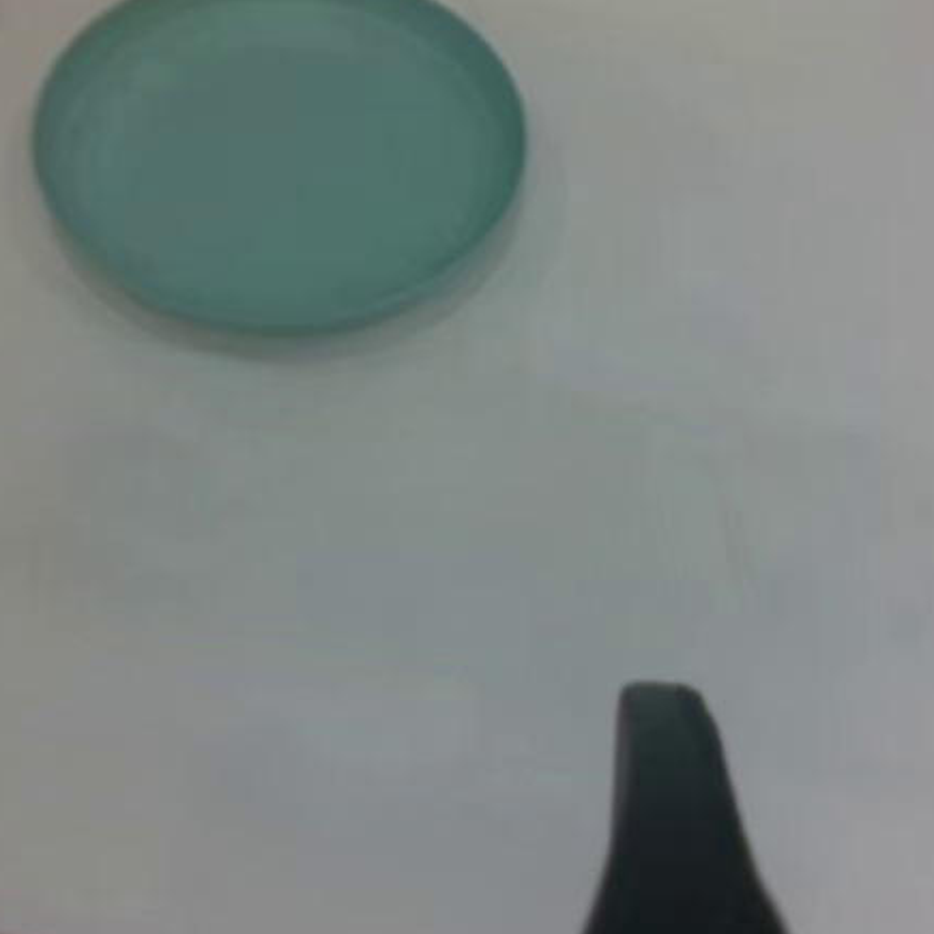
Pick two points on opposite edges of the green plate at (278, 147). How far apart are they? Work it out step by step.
Real size ~ 20.5 cm
Opposite edges: (35, 147), (524, 147)
Apparent size = 524 - 35 = 489 px
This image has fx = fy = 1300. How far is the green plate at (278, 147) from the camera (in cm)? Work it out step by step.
Distance from the camera = focal length * real size / apparent size = 1300 * 20.5 / 489 = 54.5 cm
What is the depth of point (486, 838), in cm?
42.2
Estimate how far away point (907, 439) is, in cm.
51.0
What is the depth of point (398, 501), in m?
0.483
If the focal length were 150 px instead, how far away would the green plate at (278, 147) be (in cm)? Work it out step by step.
Distance from the camera = focal length * real size / apparent size = 150 * 20.5 / 489 = 6.3 cm
